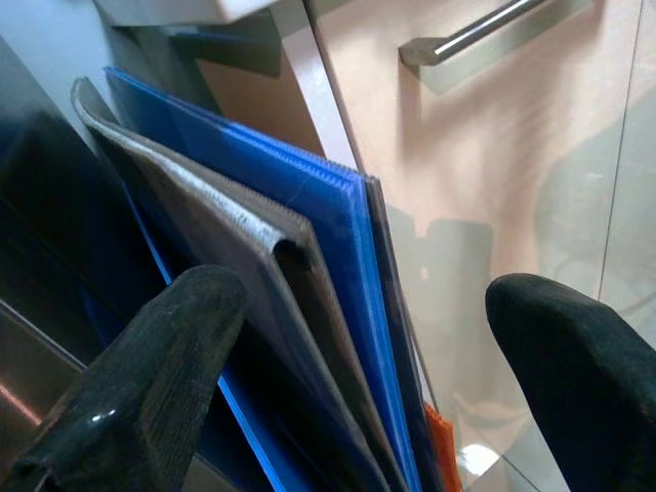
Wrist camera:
What's the depth to point [398, 469]?
Answer: 22.9 centimeters
What's the depth to point [153, 149]?
Answer: 21.9 centimeters
What's the depth to point [194, 330]?
Answer: 7.5 centimeters
What's the depth to point [276, 246]?
Answer: 13.1 centimeters
What's the depth to point [379, 359]?
Answer: 17.7 centimeters
What's the depth to point [424, 202]?
Answer: 31.0 centimeters
